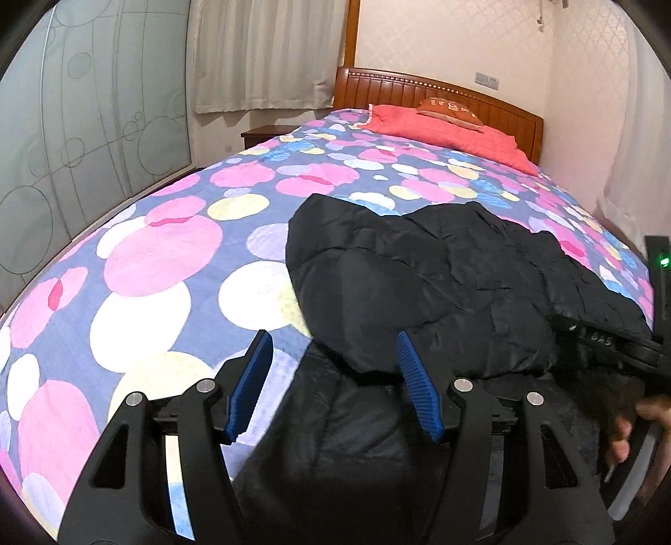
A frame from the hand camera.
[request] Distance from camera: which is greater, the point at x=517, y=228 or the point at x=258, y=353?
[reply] the point at x=517, y=228
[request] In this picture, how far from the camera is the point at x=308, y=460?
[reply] approx. 121 millimeters
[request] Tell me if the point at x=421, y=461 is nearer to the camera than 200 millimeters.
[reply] yep
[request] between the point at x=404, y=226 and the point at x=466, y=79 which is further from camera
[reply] the point at x=466, y=79
